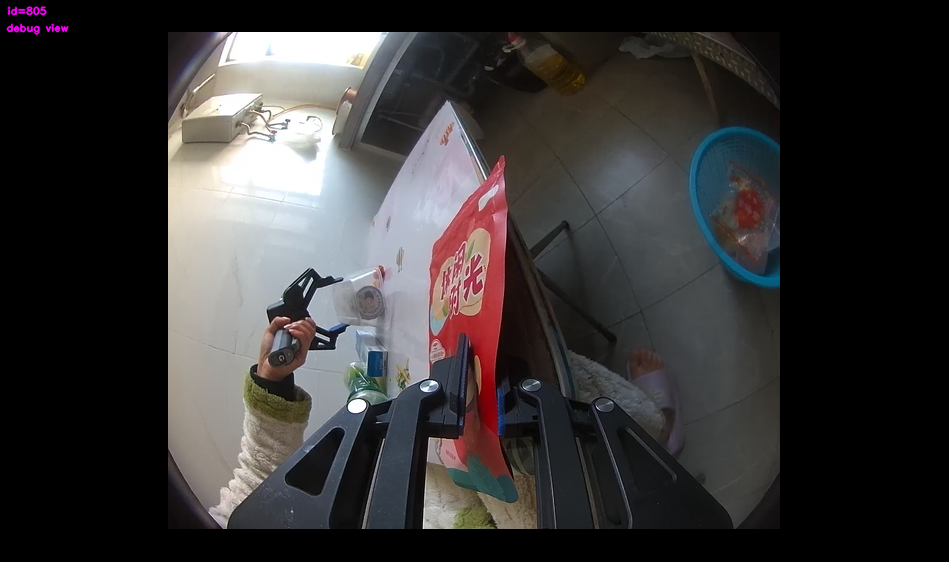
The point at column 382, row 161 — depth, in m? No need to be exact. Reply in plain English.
Estimated at 1.08 m.
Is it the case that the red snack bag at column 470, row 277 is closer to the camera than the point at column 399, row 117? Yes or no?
yes
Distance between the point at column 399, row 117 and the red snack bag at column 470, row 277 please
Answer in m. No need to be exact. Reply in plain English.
Roughly 1.63 m.
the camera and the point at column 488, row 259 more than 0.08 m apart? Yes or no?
yes
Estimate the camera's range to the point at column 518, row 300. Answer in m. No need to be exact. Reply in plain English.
It's about 0.15 m away.
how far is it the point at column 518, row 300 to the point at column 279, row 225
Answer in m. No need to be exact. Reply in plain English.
The distance is about 0.90 m.
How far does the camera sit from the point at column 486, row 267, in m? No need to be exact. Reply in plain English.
0.12 m from the camera.
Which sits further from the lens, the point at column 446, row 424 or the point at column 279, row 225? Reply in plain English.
The point at column 279, row 225 is the more distant one.
